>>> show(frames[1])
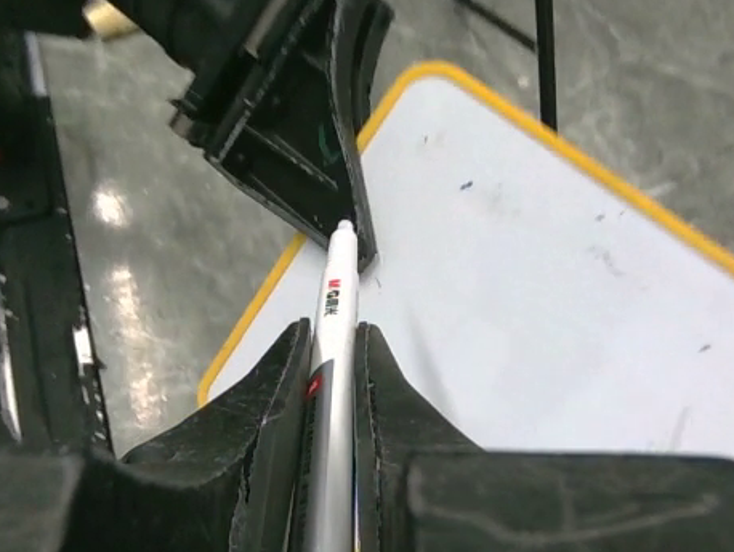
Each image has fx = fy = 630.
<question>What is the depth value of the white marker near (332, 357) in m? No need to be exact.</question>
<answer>0.13 m or so.</answer>
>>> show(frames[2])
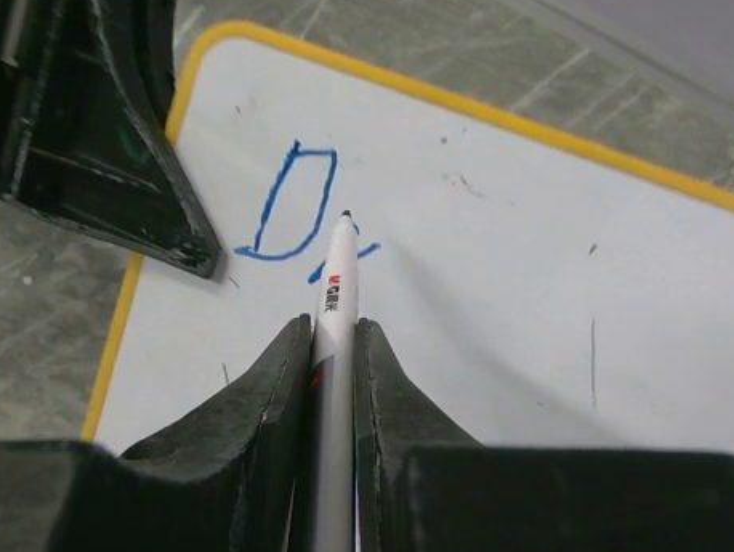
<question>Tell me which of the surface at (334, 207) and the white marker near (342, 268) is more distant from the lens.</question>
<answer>The surface at (334, 207) lies farther out.</answer>
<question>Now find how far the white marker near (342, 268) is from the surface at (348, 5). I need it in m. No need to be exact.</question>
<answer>About 0.48 m apart.</answer>
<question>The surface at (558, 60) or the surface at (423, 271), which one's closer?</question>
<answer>The surface at (423, 271) is in front.</answer>
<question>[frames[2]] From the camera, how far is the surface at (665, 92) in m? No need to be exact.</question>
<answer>Approximately 0.57 m.</answer>
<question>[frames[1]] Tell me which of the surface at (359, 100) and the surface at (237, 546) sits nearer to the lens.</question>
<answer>The surface at (237, 546) is nearer the lens.</answer>
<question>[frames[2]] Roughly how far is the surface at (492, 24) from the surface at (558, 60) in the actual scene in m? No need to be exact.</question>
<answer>About 0.07 m apart.</answer>
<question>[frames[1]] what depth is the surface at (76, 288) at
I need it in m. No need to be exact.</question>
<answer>Close to 0.51 m.</answer>
